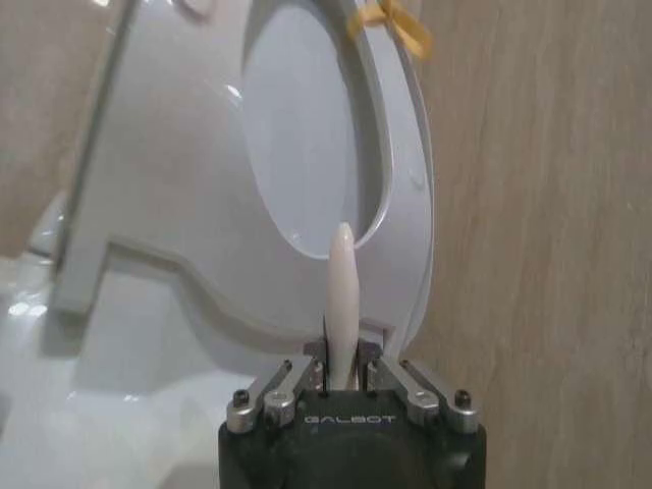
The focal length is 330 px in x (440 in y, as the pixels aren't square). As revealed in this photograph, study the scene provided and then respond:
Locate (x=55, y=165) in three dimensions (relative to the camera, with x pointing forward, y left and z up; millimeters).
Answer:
(487, 402, 91)

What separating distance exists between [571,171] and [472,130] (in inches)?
9.11

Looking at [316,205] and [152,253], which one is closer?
[152,253]

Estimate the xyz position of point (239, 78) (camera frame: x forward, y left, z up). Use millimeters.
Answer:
(295, 78, 113)

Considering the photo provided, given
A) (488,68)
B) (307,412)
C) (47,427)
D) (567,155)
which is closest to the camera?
(307,412)

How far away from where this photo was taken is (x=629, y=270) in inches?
20.15

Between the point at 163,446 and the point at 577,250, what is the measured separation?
65.6 cm

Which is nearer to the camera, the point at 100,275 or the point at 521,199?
the point at 100,275

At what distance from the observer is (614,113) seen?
57.1cm

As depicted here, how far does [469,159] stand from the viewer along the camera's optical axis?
771mm

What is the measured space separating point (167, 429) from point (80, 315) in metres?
0.09

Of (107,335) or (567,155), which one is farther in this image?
(567,155)

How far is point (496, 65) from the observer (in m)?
0.77

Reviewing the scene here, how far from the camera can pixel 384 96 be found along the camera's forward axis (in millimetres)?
439

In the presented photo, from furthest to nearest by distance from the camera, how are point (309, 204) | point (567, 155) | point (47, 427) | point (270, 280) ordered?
point (567, 155), point (309, 204), point (270, 280), point (47, 427)

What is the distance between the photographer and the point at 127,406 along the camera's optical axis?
0.813 ft

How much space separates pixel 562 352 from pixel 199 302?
0.59 metres

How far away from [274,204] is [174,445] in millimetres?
209

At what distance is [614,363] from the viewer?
19.71 inches

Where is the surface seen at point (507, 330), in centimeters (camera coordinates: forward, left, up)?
(62.8, -34.7, -11.9)

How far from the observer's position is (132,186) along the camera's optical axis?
250mm

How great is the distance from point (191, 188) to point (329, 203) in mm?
202

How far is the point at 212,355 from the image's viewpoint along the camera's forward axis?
31.0cm
